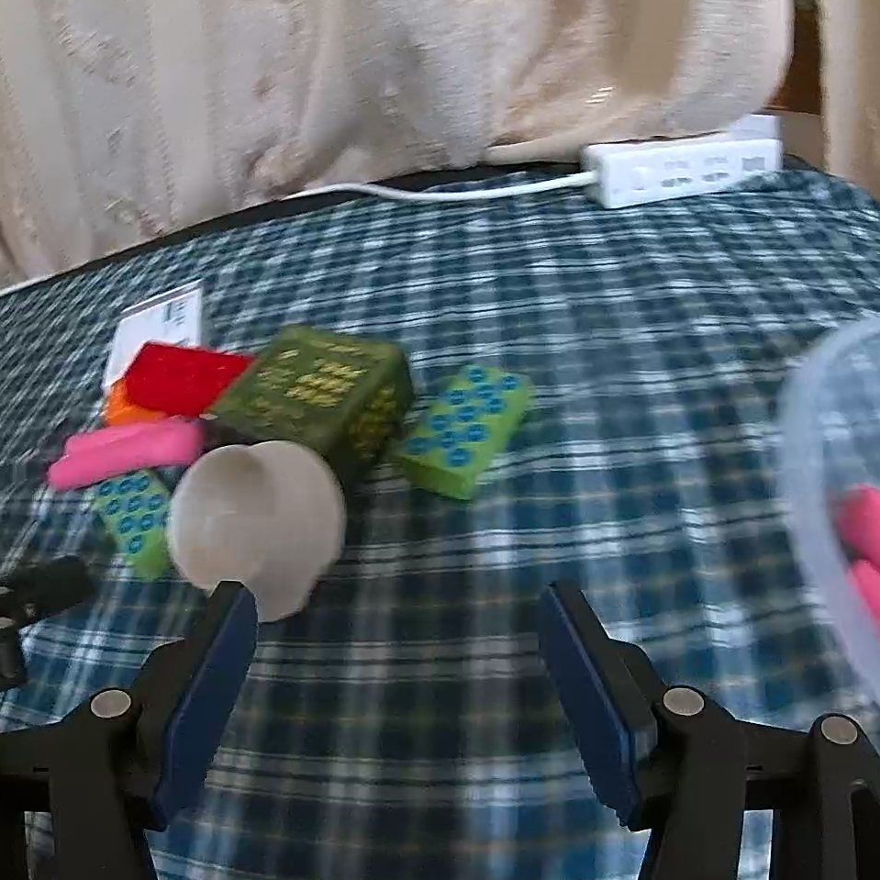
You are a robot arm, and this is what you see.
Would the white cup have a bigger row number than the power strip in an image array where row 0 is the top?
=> yes
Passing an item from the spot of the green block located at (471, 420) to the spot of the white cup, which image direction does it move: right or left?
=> left
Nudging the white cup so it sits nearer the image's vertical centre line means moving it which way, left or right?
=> right
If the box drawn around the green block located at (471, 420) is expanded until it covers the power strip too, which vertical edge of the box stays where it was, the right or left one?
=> left
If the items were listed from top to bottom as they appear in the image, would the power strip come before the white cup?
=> yes
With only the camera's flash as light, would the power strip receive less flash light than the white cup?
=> yes
